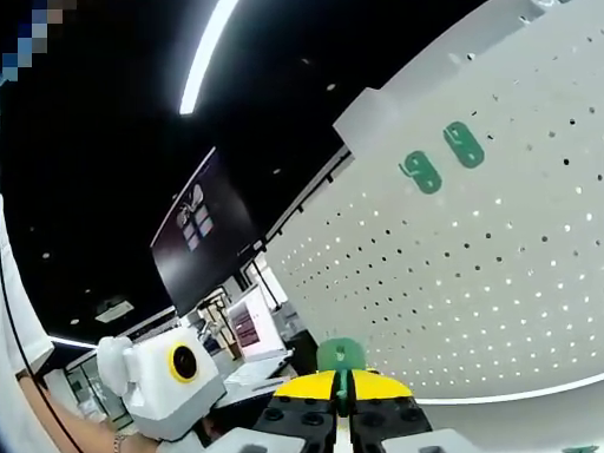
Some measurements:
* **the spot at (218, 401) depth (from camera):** 0.143 meters
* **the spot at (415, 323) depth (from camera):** 0.277 meters
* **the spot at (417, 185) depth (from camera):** 0.231 meters
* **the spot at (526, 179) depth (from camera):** 0.144 meters
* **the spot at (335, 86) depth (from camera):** 2.529 meters
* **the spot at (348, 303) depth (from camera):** 0.363 meters
